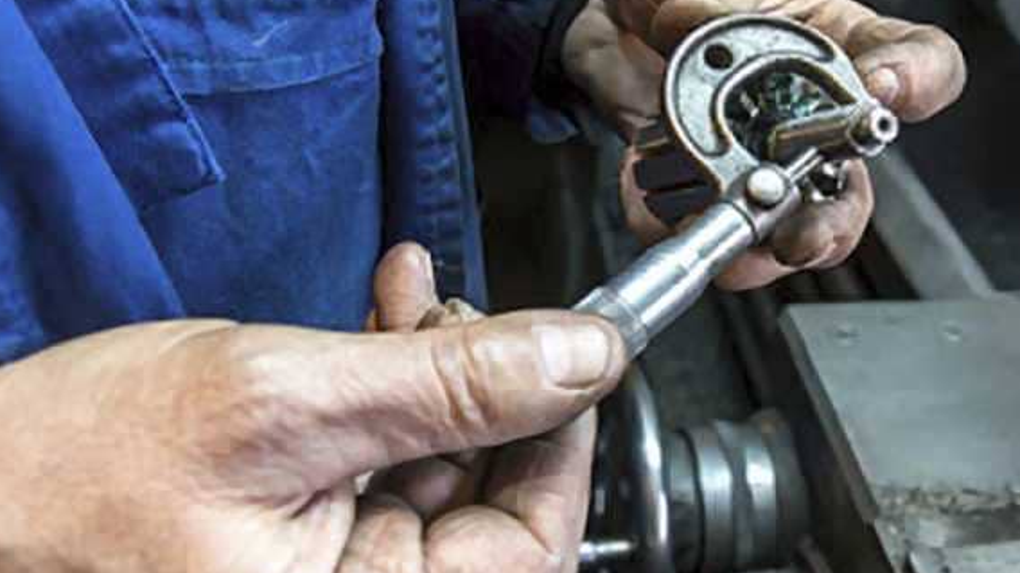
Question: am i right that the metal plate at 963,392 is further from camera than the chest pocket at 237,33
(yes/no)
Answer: yes

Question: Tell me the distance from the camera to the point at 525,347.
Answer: roughly 40.1 centimeters

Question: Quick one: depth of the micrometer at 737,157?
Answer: roughly 48.4 centimeters

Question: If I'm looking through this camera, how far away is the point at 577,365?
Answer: roughly 40.9 centimeters

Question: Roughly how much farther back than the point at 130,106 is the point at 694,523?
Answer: roughly 13.5 centimeters

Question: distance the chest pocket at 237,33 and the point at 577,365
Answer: roughly 18.1 centimeters

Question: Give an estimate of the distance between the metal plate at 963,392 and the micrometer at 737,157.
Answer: roughly 22.2 centimeters

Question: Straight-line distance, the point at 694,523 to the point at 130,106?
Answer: roughly 28.0 centimeters

